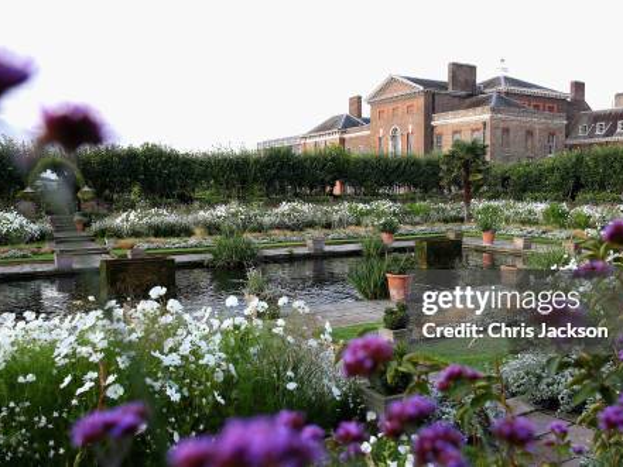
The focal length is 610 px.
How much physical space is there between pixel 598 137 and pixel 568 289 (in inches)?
1726

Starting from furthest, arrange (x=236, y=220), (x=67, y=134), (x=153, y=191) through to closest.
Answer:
(x=153, y=191) → (x=236, y=220) → (x=67, y=134)

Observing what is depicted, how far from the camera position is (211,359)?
370 cm

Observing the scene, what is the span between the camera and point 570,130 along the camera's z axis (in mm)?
47101

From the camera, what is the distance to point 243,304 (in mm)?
10221

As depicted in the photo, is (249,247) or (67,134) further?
(249,247)

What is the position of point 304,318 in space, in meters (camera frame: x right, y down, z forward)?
(-0.06, 0.71, 5.13)

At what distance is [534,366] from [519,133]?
40.1m

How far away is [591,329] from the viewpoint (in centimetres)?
517

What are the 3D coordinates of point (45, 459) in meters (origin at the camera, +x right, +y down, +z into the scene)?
(-1.52, 1.30, 3.54)

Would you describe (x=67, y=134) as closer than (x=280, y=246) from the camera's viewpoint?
Yes

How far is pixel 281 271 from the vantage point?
1438cm

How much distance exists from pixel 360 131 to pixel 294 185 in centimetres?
2137

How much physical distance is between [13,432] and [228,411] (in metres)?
1.20

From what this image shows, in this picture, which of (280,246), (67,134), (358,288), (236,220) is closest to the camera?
(67,134)

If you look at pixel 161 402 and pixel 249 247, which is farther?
pixel 249 247

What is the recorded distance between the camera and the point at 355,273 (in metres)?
10.5

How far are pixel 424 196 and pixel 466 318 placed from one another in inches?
1068

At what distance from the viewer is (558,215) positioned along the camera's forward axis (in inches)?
904

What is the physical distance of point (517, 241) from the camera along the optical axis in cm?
1631

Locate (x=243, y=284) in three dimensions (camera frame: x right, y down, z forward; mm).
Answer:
(-1359, 1022, 12299)

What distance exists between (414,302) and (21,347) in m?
6.43

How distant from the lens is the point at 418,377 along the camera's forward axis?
218 centimetres
